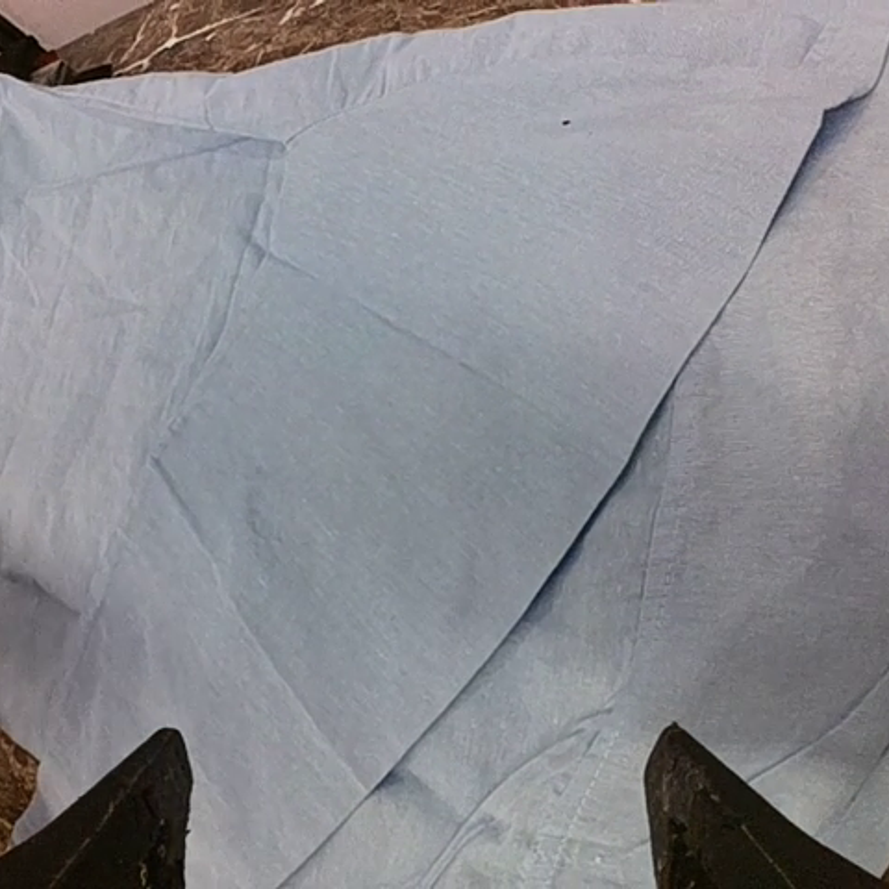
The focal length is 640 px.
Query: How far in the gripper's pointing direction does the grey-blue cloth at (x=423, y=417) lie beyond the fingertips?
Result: The grey-blue cloth at (x=423, y=417): 0.134 metres.
